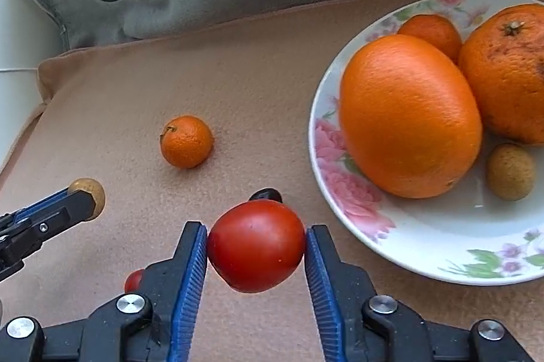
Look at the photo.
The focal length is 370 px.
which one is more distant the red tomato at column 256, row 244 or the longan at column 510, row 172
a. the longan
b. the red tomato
a.
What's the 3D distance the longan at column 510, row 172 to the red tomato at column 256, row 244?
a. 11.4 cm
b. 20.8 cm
a.
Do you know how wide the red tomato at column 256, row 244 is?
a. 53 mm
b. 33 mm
b.
